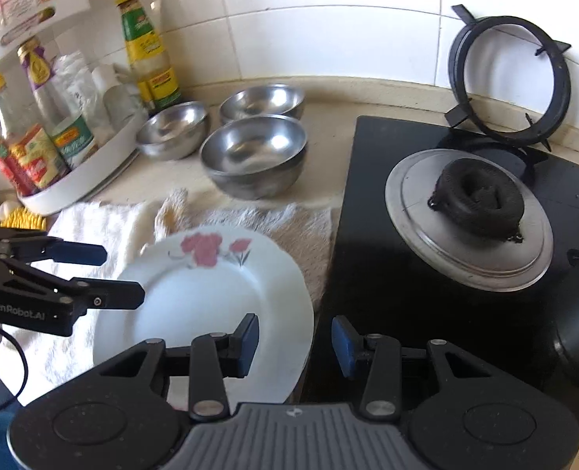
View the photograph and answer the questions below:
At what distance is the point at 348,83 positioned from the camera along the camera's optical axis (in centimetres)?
41.1

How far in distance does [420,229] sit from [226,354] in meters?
0.21

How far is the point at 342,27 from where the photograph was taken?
1.149 ft

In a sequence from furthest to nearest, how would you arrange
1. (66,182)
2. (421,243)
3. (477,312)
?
(66,182)
(421,243)
(477,312)

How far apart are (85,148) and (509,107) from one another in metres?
0.65

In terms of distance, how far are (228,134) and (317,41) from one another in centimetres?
22.5

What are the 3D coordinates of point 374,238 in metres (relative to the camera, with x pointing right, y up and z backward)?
(0.076, -0.003, -0.255)

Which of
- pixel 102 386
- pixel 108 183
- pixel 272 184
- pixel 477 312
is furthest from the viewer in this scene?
pixel 108 183

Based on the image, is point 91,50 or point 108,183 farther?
point 91,50

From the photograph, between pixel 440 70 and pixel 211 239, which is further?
pixel 440 70

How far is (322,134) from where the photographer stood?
381mm

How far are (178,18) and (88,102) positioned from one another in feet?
0.67

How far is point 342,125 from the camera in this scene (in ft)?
1.29

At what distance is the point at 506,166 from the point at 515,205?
11.7 centimetres

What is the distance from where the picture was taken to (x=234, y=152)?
315 millimetres

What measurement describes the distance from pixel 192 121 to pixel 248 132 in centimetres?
12.8

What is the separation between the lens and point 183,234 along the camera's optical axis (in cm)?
24.4

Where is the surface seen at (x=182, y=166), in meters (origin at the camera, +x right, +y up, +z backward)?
(-0.146, 0.095, -0.378)

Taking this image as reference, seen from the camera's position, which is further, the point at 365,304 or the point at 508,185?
the point at 508,185

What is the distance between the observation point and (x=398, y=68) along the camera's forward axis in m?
0.38

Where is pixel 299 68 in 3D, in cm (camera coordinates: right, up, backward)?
(1.5, 27.3, -42.3)

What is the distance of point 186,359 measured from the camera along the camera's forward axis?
0.271ft

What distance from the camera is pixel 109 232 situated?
0.31 m
